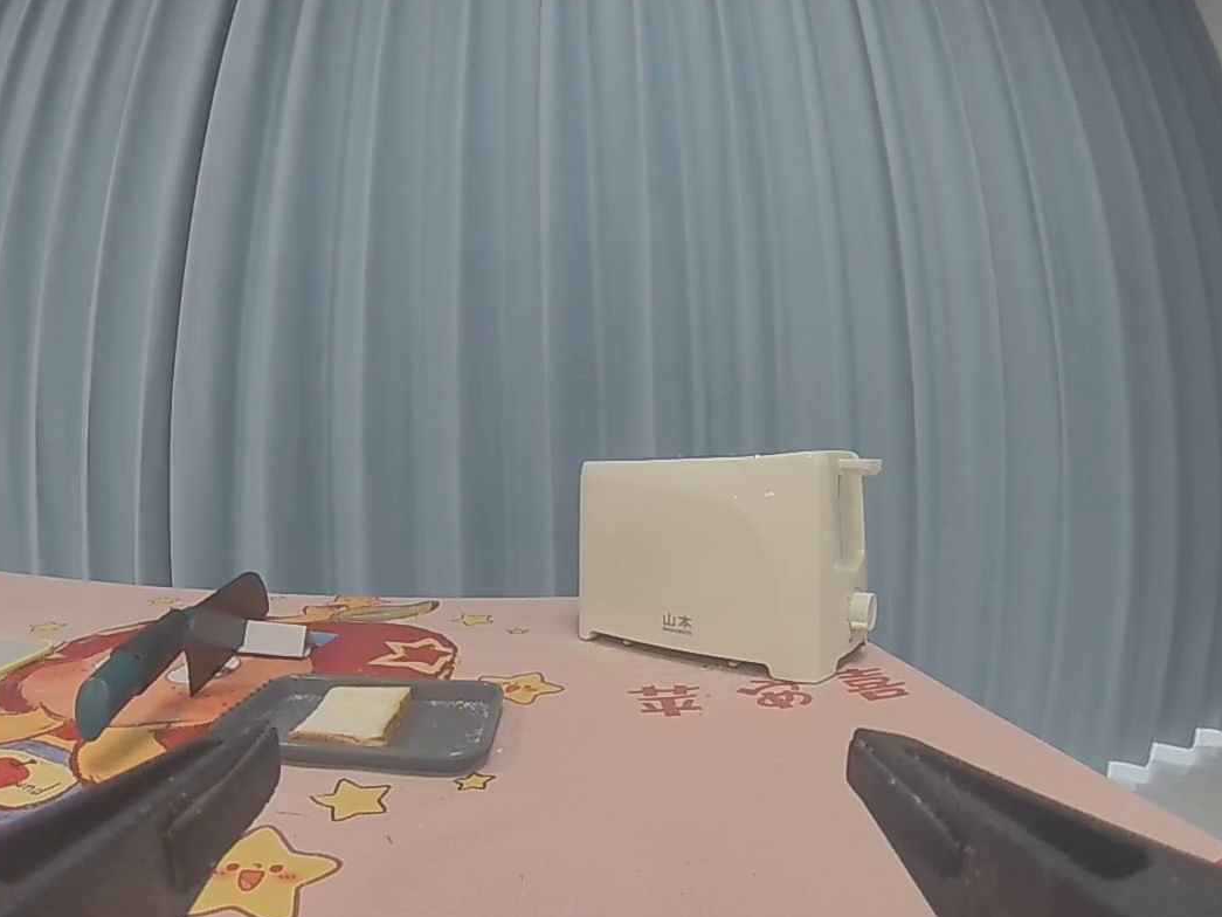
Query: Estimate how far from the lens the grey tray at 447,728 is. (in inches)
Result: 13.1 inches
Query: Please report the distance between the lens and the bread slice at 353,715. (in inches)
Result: 12.8 inches
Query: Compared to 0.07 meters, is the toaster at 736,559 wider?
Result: Yes
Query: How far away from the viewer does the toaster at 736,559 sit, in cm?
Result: 42.9 centimeters
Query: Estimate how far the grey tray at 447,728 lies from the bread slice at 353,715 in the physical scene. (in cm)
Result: 5.5 centimeters
